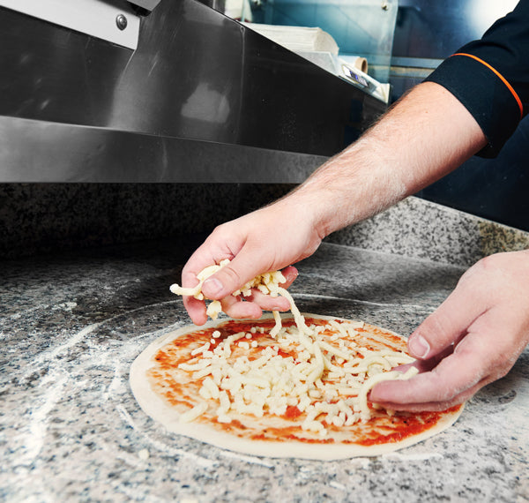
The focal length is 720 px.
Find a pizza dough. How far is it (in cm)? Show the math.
Position in the image: (281, 388)
Opposite edges: (130, 372), (461, 407)
Size in pixels = sqrt((461 - 130)^2 + (407 - 372)^2) = 333 px
Physical size ≈ 31.0 cm
Distance = focal length * physical size / size in pixels = 720 * 31.0 / 333 = 67.0 cm
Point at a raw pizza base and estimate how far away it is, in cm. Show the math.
Position in the image: (254, 444)
Opposite edges: (132, 388), (450, 425)
Size in pixels = sqrt((450 - 132)^2 + (425 - 388)^2) = 320 px
Physical size ≈ 27.1 cm
Distance = focal length * physical size / size in pixels = 720 * 27.1 / 320 = 61.0 cm
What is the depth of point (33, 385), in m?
0.663
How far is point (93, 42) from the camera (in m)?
0.688
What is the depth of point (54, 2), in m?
0.644
